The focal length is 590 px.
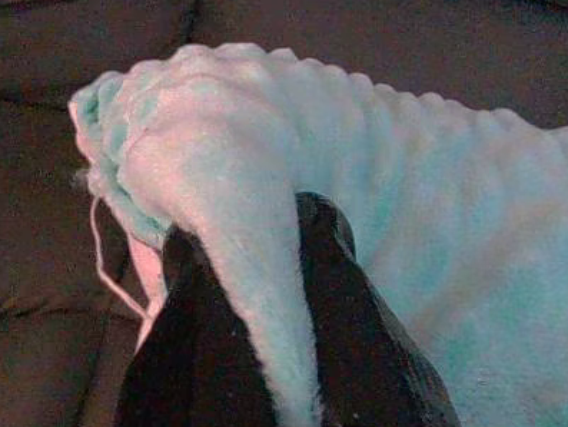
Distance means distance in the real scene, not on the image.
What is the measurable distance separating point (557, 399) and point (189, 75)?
86mm

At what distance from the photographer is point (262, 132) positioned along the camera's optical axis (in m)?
0.092

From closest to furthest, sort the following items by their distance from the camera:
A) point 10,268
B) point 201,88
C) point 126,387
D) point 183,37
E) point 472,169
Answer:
1. point 126,387
2. point 201,88
3. point 472,169
4. point 10,268
5. point 183,37

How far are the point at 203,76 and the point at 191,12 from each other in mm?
556

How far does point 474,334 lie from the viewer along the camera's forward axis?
0.352 feet

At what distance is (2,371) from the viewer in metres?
0.414

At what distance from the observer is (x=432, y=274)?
0.116 meters

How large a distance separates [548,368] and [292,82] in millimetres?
71

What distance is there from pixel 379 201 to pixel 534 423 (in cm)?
4.8

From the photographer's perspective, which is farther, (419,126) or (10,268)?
(10,268)

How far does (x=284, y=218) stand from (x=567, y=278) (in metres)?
0.073

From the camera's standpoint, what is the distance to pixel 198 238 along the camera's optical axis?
0.068m

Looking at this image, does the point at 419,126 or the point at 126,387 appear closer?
the point at 126,387

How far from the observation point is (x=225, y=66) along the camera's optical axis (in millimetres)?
118

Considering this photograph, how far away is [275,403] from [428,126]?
3.84 inches

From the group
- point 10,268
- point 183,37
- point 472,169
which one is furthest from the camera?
point 183,37

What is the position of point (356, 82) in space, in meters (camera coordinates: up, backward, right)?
(0.031, -0.137, 0.017)

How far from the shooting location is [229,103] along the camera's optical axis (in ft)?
0.314

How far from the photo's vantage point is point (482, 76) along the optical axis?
64.4 cm

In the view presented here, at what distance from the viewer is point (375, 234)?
0.386 ft

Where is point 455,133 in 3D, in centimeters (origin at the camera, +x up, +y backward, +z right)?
(1.9, -14.3, 4.1)

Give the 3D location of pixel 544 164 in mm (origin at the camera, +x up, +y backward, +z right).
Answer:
(12, -145, 62)

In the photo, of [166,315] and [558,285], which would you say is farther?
[558,285]
